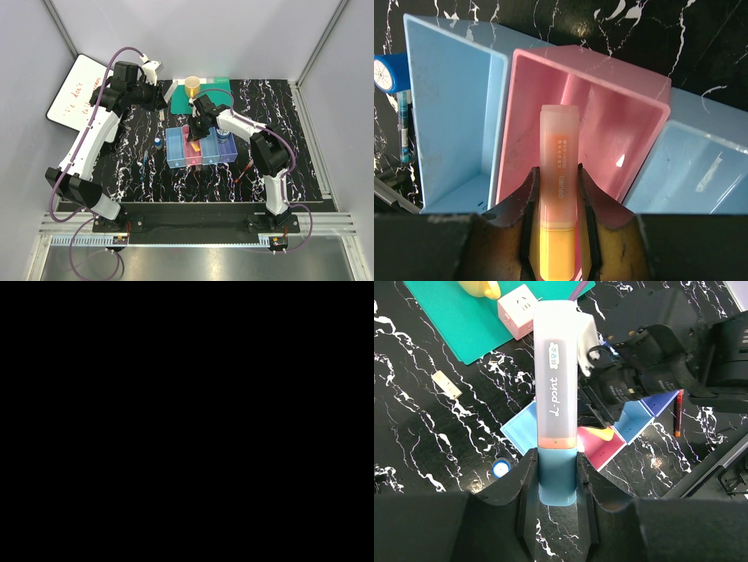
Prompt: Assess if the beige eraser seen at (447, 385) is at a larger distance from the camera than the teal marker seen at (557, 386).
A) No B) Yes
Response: B

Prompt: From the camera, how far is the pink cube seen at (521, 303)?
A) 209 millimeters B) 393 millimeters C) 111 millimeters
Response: B

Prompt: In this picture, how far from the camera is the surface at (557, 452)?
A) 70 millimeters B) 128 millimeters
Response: B

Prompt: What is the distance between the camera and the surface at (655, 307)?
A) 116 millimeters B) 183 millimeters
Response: B

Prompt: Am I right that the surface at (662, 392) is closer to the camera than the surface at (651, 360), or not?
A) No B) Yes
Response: A

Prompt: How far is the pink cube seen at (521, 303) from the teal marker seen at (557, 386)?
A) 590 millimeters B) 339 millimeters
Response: B

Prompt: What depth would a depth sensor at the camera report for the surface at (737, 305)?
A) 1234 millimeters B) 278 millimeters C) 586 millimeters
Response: C

